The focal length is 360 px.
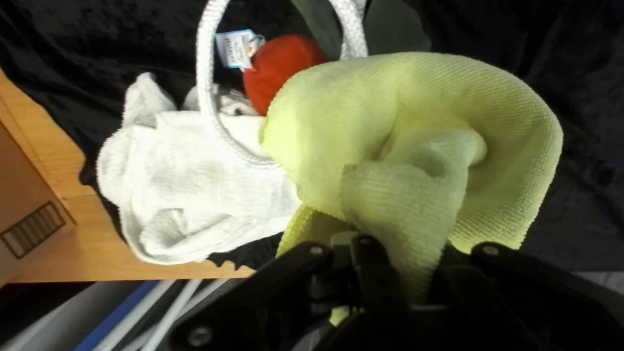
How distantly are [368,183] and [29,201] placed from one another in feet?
1.619

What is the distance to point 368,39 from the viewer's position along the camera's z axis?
28.1cm

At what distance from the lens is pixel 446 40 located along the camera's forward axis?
12.11 inches

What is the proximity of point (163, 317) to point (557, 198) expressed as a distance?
99.4cm

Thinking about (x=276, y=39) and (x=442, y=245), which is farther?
(x=276, y=39)

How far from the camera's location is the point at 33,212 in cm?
45.2

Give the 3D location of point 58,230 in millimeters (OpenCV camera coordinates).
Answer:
(-339, 70, 476)

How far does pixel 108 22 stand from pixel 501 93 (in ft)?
1.211

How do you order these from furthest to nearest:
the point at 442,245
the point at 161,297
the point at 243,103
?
the point at 161,297
the point at 243,103
the point at 442,245

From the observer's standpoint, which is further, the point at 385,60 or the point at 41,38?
the point at 41,38

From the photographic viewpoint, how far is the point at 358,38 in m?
0.251

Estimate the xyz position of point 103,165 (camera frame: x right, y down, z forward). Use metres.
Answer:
(-0.218, -0.013, 0.370)

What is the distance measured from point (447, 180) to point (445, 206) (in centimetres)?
1.1

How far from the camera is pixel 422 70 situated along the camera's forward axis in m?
0.152

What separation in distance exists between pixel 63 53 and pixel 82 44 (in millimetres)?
29

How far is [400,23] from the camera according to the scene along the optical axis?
29.3 centimetres

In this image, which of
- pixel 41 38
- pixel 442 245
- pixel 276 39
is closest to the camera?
pixel 442 245

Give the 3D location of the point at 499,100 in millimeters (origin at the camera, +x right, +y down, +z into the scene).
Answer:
(76, -32, 147)

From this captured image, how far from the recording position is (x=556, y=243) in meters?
0.380

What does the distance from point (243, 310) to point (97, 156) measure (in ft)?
1.371

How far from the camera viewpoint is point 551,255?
388 millimetres

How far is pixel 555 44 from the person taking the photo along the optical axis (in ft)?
0.968

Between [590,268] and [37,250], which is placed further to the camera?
[37,250]
